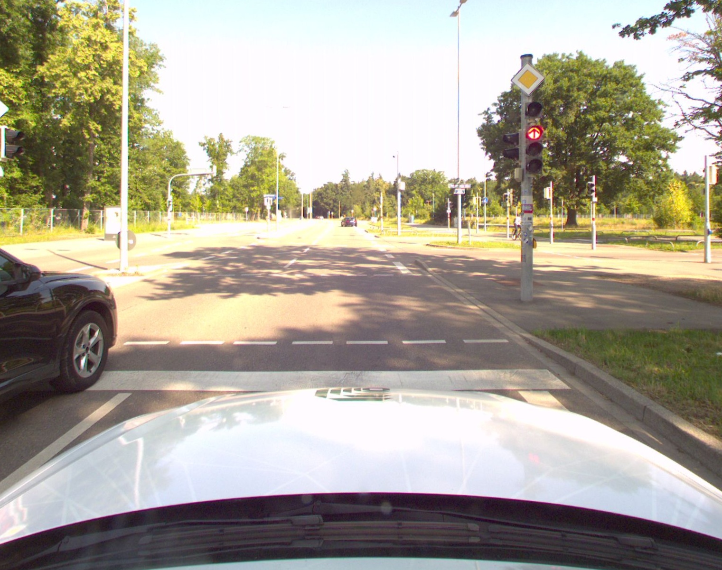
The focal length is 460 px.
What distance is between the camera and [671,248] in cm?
2167

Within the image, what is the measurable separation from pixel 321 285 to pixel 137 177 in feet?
160

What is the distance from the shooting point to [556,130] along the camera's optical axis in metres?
45.1

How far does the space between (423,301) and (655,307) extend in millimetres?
3576

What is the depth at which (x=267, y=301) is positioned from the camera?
8.33 meters

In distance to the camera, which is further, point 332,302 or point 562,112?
point 562,112

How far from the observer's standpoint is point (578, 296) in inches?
334

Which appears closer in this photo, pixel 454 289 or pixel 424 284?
pixel 454 289

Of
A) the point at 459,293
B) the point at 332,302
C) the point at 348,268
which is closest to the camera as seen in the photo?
the point at 332,302

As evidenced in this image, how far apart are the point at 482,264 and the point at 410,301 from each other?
6082 mm

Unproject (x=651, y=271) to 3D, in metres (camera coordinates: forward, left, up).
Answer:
(12.33, -7.54, 0.41)

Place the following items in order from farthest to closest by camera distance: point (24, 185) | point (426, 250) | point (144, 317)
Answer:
1. point (24, 185)
2. point (426, 250)
3. point (144, 317)

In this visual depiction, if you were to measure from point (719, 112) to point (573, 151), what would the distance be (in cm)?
2429

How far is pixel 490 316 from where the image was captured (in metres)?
7.15

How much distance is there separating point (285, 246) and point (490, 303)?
17.4 meters

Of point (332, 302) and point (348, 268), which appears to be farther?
point (348, 268)

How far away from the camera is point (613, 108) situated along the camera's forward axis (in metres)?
47.8

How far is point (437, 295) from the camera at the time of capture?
885 centimetres

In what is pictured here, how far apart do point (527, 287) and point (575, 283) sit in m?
1.20

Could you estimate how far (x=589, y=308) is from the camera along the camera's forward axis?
7.44m

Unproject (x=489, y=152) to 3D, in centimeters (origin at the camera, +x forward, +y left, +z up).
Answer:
(5656, -1611, 1645)

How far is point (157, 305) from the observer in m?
8.09

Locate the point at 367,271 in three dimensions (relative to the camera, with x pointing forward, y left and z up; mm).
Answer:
(12650, -153, 379)
